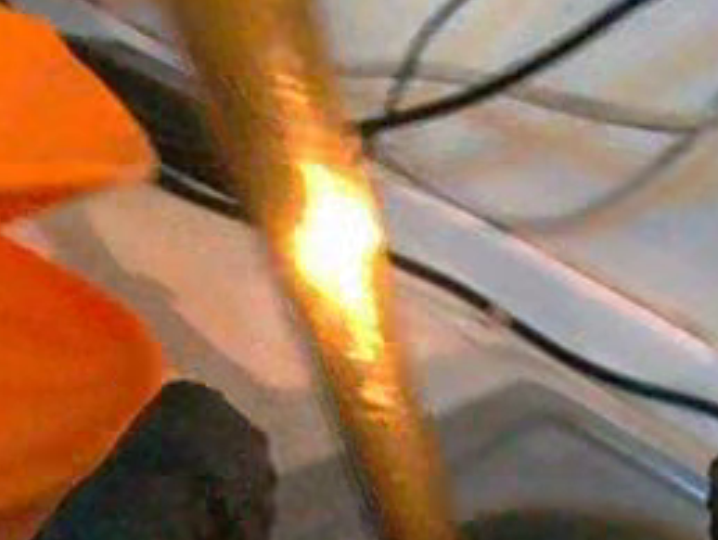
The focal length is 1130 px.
> For this image, is the camera closer to the surface at (134, 379) or not, when compared with the surface at (663, 210)? Yes or no?
Yes.
> Range to the surface at (627, 352)?
48.9 cm.
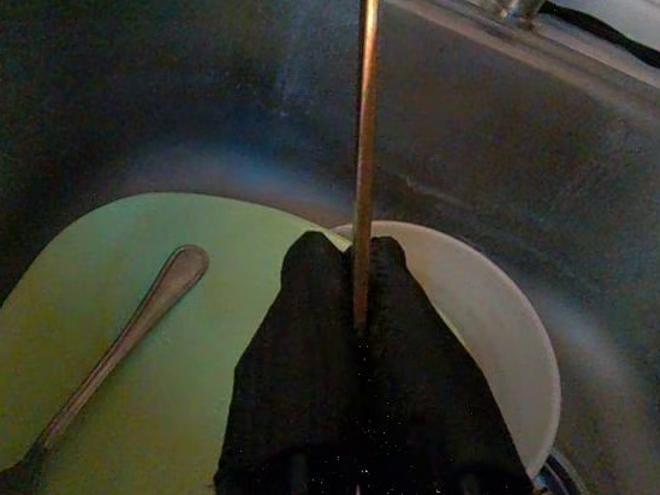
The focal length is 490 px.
> For this image, is the camera closer to the surface at (601, 483) or not, when compared with the thin stick at (369, 87)? Yes or no?
No.
> Range to the surface at (286, 117)?
34.2 cm.
